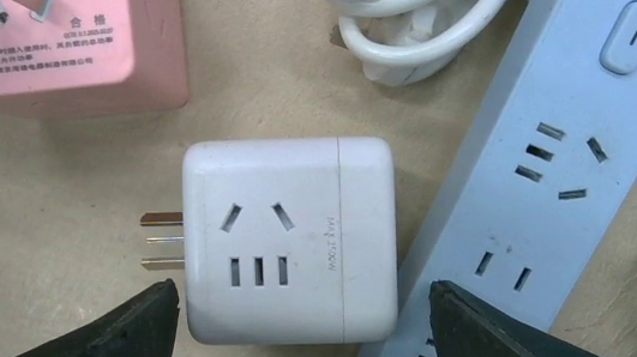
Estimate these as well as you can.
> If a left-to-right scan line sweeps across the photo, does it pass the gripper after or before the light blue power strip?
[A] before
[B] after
A
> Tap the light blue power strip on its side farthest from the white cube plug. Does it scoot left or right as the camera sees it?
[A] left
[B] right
A
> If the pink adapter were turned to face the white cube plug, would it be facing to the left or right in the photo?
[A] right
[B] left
A
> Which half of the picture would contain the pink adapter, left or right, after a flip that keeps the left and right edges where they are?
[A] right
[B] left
B
